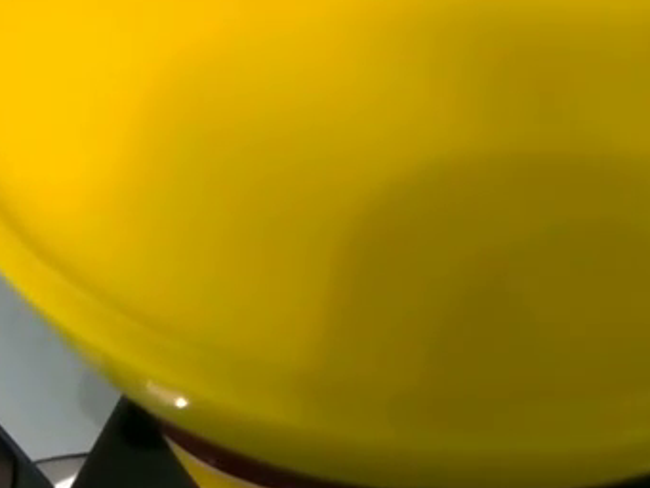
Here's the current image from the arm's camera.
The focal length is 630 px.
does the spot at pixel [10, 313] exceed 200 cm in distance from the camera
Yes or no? No
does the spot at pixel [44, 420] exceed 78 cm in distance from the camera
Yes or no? Yes
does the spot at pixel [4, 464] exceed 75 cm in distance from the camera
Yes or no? No
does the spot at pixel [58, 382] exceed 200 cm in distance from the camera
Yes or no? No
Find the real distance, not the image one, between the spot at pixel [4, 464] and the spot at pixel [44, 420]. Approximately 86.0 cm.
